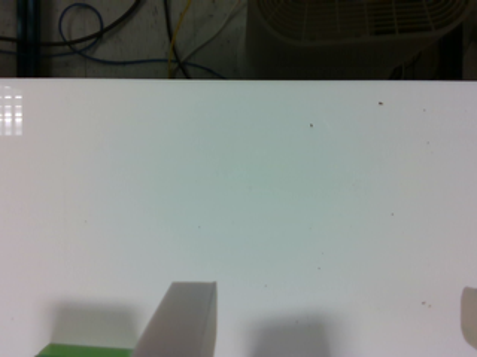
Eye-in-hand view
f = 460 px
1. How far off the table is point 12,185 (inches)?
~0.0 inches
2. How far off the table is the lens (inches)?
~11.8 inches
